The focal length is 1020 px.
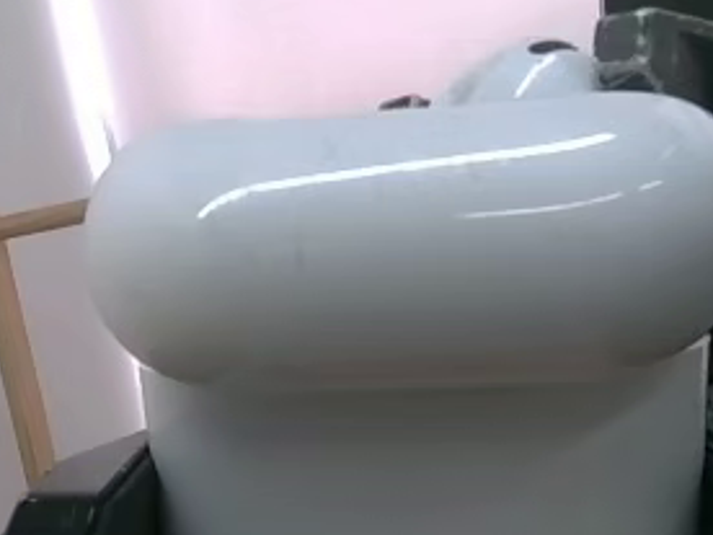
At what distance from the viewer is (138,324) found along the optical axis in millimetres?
76

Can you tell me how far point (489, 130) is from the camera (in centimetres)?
7.4

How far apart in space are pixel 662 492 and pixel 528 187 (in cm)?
3.0

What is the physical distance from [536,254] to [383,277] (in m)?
0.01

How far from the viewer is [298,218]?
2.88 inches

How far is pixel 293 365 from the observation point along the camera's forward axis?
0.08 metres

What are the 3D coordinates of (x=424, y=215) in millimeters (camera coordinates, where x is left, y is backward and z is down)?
(-5, -72, -3)

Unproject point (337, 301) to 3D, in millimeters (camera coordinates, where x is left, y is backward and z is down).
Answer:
(1, -73, 2)

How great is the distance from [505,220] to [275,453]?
1.14 inches

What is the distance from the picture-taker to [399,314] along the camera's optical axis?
7.3 cm

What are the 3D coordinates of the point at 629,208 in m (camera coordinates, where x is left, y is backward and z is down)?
(-0.018, -0.071, -0.004)

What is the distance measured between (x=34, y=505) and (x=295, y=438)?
2.2 cm

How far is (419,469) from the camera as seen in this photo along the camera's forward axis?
84mm

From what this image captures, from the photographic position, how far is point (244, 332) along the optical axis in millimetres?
74

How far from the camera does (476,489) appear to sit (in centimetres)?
8.4

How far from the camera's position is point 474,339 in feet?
0.24

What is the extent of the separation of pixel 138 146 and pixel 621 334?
1.51 inches
